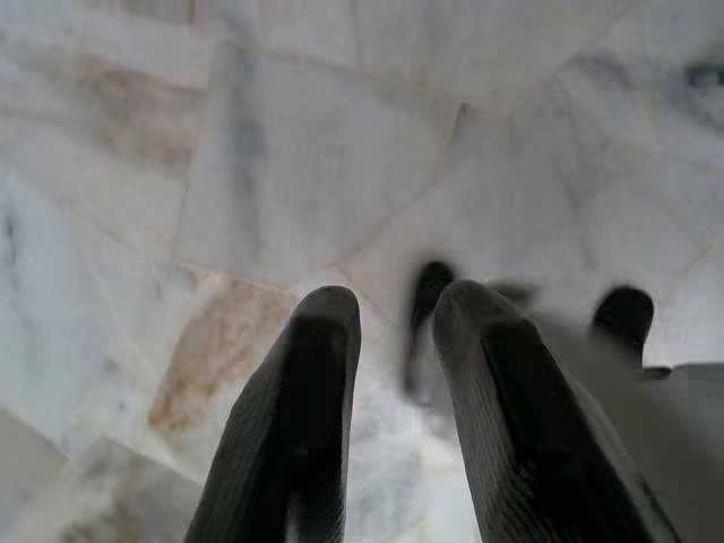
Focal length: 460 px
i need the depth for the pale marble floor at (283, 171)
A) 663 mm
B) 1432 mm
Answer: A)
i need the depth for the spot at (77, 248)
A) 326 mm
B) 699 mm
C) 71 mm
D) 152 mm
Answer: B)
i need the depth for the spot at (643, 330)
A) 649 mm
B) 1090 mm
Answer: A)
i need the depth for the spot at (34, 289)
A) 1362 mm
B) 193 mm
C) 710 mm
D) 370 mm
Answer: C)
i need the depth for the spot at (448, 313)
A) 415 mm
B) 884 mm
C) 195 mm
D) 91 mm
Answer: D)
